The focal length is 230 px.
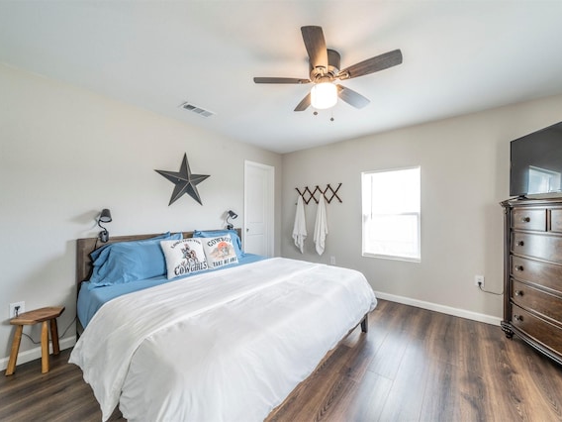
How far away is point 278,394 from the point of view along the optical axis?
3.91 ft

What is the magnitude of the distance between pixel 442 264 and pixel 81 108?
14.4 ft

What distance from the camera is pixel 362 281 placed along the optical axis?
7.19 feet

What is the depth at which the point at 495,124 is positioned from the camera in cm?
245

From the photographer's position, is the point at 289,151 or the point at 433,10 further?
the point at 289,151

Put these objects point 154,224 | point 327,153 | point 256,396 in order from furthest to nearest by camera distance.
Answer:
point 327,153 > point 154,224 > point 256,396

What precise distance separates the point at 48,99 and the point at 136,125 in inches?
26.8

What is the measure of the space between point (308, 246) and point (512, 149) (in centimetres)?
301

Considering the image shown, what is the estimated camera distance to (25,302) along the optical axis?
210cm

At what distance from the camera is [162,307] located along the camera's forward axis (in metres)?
1.54

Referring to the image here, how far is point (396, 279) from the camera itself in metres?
3.19

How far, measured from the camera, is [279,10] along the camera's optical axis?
138 cm

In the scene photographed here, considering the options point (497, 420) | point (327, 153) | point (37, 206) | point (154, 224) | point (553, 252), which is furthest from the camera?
point (327, 153)

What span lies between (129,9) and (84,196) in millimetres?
1756

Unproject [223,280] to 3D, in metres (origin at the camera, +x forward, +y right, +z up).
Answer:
(2.11, -0.51, -0.63)

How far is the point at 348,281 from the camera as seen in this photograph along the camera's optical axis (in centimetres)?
203

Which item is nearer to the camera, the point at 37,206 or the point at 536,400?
the point at 536,400

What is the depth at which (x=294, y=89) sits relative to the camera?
2.24m

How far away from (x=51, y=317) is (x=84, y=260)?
1.75ft

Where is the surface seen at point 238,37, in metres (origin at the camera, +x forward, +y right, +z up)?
(1.61, -0.28, 1.20)

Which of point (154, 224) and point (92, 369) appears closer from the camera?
point (92, 369)

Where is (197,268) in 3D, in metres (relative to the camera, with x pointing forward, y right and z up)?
(2.48, -0.86, -0.61)

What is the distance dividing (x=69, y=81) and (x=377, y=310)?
13.5ft
